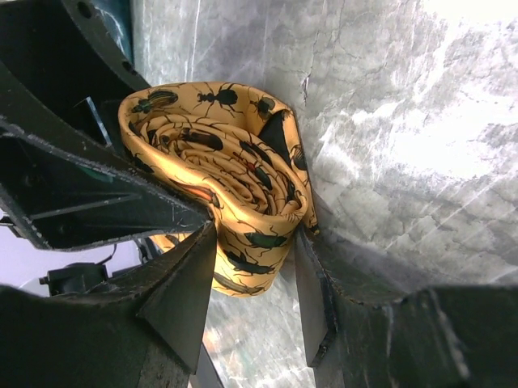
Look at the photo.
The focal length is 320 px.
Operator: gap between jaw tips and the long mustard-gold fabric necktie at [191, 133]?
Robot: 54 millimetres
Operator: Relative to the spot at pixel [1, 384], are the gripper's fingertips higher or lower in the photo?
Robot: higher
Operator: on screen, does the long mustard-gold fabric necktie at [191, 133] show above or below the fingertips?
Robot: above
